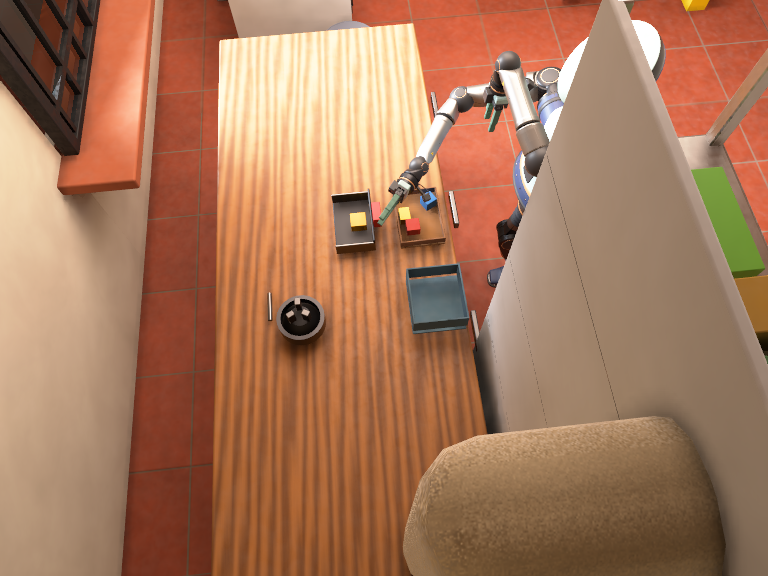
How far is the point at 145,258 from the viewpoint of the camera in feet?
10.427

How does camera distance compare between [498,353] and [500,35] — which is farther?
[500,35]

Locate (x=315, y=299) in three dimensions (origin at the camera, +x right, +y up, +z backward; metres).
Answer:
(-0.225, -0.038, -1.961)

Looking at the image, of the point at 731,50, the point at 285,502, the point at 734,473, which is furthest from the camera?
the point at 731,50

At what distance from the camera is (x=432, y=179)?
225.4 centimetres

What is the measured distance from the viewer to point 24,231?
2061 mm

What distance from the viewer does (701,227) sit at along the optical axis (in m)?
0.683

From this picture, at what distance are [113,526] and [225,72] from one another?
195.6 centimetres

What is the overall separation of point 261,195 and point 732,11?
3518 mm

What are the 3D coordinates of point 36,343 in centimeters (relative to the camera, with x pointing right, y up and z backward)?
(-120.0, -19.2, -206.5)

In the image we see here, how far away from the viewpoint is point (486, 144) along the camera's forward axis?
346.9 cm

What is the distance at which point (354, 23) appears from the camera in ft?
10.880

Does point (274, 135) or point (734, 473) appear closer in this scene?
point (734, 473)

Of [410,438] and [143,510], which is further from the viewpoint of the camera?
[143,510]

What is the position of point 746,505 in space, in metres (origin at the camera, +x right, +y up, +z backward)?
(0.390, -0.234, -0.644)

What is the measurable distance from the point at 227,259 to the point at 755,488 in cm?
179.4

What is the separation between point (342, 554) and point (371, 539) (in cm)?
9.1

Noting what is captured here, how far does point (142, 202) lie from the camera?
3.232 m

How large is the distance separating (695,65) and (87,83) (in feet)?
11.269

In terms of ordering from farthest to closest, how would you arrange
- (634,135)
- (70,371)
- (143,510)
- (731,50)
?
(731,50) > (143,510) > (70,371) > (634,135)

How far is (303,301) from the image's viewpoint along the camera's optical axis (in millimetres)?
1982

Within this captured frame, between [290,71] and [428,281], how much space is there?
1120 mm

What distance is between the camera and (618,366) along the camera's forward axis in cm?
94.1
